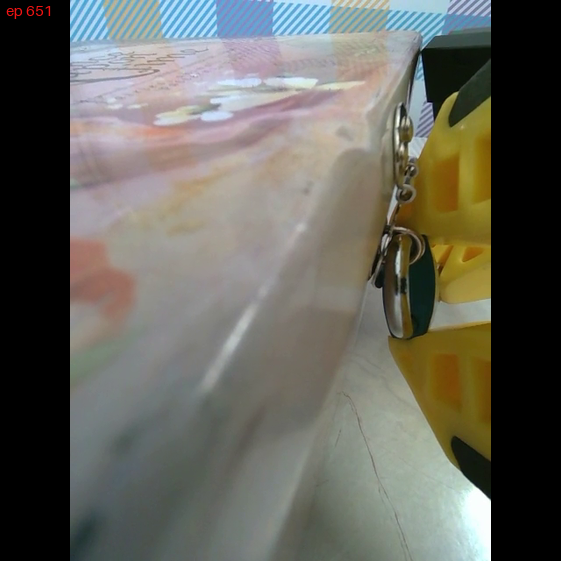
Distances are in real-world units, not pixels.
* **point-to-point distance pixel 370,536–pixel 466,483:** 3.8 cm.
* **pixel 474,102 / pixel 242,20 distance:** 62.6 cm.
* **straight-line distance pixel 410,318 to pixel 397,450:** 6.4 cm.
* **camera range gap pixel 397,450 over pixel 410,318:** 3.9 cm.
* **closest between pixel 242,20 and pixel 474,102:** Pixel 474,102.
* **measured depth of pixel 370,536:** 9.7 cm.
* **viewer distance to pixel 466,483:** 11.0 cm.
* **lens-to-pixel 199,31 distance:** 54.8 cm.
